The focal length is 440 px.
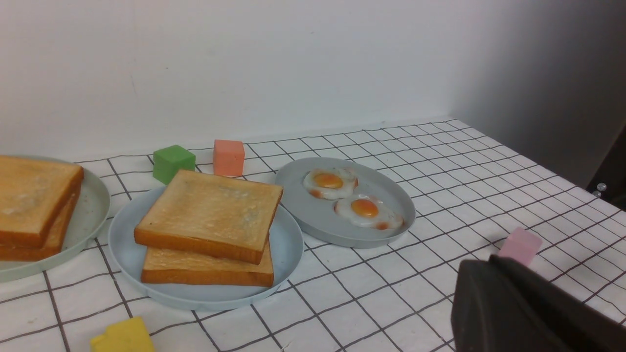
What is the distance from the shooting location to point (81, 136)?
21.60 inches

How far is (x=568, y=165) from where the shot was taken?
4.989ft

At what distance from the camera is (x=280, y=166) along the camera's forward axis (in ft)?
2.241

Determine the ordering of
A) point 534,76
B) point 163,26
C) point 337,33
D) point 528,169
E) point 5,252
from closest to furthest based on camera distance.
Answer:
point 5,252 < point 163,26 < point 337,33 < point 528,169 < point 534,76

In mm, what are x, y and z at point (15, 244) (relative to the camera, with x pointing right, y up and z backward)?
(-255, -54, -376)

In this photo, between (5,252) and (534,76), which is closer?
(5,252)

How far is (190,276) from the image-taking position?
0.409 metres

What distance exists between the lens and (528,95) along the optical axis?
3.858 ft

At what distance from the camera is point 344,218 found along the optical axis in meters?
0.577

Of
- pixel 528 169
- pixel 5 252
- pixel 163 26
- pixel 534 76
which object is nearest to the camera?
pixel 5 252

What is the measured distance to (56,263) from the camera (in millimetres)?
396

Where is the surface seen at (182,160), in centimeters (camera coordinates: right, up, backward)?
(-16.5, 2.6, -54.3)

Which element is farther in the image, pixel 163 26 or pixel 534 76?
pixel 534 76

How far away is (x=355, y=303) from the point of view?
0.450 meters

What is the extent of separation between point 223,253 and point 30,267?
16.1cm

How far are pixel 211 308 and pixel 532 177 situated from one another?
0.736 meters

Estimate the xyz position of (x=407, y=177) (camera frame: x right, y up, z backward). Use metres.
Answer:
(0.155, 0.007, -0.755)

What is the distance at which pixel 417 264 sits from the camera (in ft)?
1.768

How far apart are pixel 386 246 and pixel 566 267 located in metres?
0.262

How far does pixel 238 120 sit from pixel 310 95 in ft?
0.439

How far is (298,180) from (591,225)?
513 millimetres

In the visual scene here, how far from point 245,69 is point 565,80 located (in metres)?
1.017
